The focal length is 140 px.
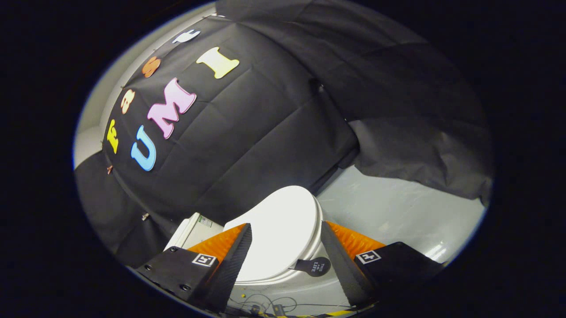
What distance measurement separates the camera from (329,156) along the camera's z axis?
3.251 feet

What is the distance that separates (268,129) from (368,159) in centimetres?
75.3

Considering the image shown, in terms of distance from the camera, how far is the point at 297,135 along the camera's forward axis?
880mm

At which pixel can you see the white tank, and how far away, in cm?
(190, 230), 43.4 cm

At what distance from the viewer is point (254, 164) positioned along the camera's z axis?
0.893m

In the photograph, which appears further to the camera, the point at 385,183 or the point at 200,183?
the point at 200,183

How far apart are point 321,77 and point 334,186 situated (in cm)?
92.0

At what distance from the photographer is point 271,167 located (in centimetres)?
92.3

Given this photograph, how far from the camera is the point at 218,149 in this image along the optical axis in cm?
81.5

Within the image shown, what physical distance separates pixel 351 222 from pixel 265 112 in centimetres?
90.7

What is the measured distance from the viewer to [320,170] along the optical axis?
1017 millimetres

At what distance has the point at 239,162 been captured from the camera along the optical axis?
34.28 inches

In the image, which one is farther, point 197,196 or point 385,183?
point 197,196

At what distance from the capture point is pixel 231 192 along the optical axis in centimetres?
94.2

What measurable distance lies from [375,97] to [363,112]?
173 millimetres

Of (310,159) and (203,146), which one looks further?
(310,159)

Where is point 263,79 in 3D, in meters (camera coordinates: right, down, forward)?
(-0.137, -0.559, 0.699)

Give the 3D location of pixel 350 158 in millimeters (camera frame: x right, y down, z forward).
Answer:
(533, -31, 1106)
